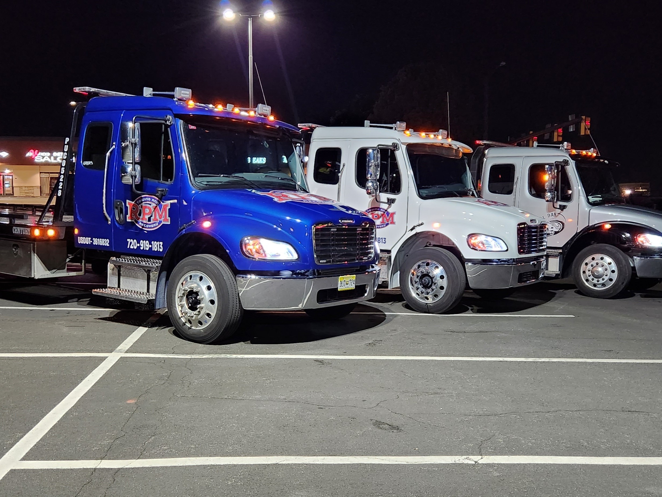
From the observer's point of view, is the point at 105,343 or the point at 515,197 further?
the point at 515,197

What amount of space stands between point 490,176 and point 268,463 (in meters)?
9.80

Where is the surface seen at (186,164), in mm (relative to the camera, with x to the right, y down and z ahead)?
(-1694, -975, 8078)

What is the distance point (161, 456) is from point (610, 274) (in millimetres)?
9511

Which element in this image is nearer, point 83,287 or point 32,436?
point 32,436

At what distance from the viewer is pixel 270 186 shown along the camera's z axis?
8.65m

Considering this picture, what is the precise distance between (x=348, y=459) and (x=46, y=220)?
6.87 meters

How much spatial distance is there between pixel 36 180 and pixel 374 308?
113 feet

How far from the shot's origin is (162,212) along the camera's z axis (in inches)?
325

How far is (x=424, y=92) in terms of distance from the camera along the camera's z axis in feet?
122

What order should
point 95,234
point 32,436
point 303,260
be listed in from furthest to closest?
point 95,234 > point 303,260 > point 32,436

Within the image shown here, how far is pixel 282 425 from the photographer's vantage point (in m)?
4.99

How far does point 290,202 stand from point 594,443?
4357 mm

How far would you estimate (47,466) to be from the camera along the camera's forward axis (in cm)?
418

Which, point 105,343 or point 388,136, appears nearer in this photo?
point 105,343

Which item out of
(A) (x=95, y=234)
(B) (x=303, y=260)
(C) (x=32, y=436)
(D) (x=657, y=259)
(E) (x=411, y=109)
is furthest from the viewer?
(E) (x=411, y=109)

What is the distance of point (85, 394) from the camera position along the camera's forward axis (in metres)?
5.70

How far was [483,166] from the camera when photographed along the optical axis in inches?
519

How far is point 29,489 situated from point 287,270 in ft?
13.0

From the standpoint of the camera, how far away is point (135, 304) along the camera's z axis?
10.1 metres

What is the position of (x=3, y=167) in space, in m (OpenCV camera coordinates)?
(-18.41, -4.54, 38.84)

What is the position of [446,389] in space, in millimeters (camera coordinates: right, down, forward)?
(998, 1221, 5980)

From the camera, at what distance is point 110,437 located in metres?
4.68
